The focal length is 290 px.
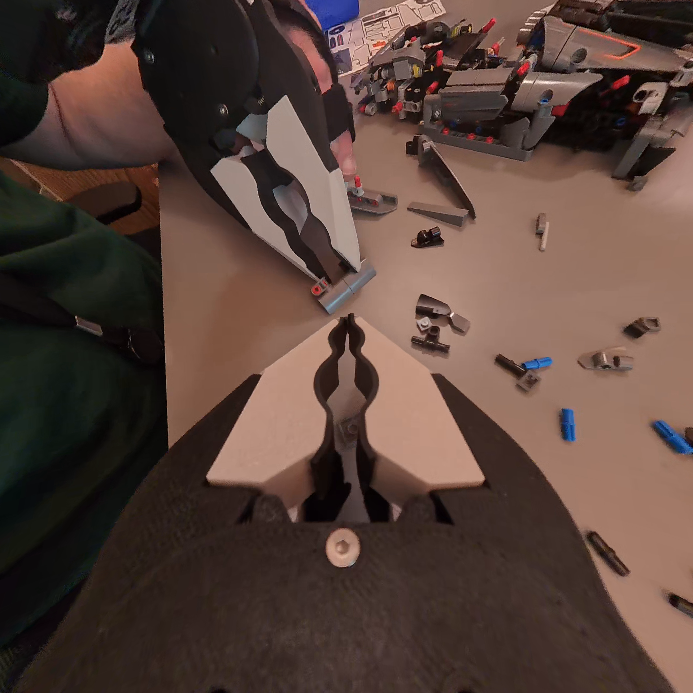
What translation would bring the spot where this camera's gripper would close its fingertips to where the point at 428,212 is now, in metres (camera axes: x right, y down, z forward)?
(0.065, -0.091, 0.077)

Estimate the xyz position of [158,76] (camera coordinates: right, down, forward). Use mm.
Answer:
(-99, -143, 154)

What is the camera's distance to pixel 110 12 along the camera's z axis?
106 millimetres

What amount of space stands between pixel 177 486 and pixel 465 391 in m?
0.151

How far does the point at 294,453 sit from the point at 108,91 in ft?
1.236

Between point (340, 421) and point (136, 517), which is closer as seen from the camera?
point (136, 517)

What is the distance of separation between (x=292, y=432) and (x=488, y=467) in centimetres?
4.8

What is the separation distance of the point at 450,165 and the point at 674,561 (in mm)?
284

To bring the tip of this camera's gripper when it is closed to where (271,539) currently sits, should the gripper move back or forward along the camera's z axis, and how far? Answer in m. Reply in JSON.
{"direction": "back", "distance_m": 0.102}

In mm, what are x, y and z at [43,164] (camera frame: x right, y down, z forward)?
(-331, -198, 317)

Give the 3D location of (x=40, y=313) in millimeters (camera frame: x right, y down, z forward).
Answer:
(-181, -20, 172)

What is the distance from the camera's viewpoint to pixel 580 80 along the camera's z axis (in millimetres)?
193

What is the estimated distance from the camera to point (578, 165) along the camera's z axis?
223mm

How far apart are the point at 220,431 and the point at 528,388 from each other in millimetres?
156

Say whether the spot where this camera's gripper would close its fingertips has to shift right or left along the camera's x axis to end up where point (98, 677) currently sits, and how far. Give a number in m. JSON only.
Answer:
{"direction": "left", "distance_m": 0.032}

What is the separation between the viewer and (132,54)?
238mm

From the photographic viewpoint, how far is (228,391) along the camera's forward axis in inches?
8.00

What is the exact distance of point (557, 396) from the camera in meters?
0.159

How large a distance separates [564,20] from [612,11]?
0.027 m

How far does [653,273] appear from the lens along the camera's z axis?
0.577 ft

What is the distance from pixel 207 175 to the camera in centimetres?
18.4

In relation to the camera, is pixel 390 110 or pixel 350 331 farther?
pixel 390 110

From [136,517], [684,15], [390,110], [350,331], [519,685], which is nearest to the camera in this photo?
[519,685]

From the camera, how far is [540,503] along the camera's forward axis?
0.060 m

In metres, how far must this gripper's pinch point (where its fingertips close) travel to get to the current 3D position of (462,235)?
0.129

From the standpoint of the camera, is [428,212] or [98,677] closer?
[98,677]

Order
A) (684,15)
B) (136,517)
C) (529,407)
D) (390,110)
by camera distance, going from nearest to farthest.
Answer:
(136,517) < (529,407) < (684,15) < (390,110)
